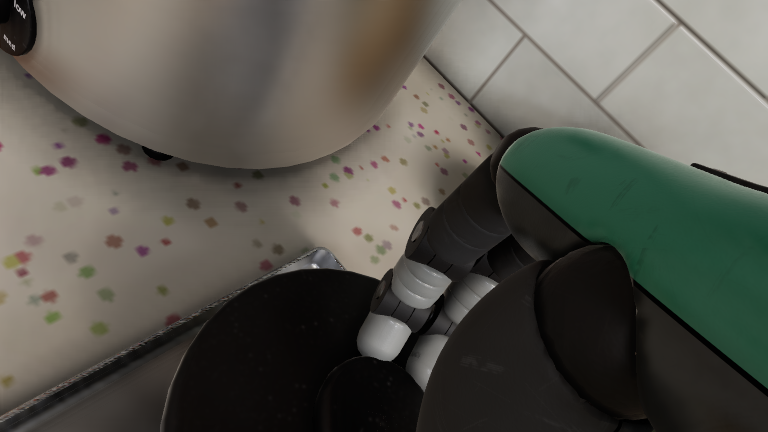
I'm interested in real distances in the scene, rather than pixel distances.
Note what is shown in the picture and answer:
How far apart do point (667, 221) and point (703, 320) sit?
19 millimetres

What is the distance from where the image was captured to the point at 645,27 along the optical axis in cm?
50.9

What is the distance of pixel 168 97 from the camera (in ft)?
1.06

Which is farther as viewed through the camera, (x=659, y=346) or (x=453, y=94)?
(x=453, y=94)

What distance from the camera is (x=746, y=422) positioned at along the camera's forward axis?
0.07 m

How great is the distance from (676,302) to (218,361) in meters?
0.17

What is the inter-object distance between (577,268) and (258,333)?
15.1 centimetres

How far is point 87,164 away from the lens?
346 mm

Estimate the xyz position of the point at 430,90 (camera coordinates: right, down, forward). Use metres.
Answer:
(0.051, -0.138, 0.613)

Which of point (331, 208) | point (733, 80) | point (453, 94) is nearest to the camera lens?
point (331, 208)

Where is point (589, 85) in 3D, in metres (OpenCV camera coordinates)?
(0.205, -0.130, 0.556)

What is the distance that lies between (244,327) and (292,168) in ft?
0.77

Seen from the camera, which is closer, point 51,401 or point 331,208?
point 51,401

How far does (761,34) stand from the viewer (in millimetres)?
463

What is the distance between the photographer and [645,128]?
1.774 feet

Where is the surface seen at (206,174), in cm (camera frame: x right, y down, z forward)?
(-12.4, -2.9, 38.8)

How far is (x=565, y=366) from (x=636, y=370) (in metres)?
0.01

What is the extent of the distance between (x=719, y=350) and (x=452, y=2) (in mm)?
339

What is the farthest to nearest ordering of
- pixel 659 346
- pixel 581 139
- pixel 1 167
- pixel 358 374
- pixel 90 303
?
1. pixel 1 167
2. pixel 90 303
3. pixel 358 374
4. pixel 581 139
5. pixel 659 346

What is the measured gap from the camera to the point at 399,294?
21.2 cm

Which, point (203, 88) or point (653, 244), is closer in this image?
point (653, 244)

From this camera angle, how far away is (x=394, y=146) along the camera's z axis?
1.699ft

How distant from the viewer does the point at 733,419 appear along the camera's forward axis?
0.07 m
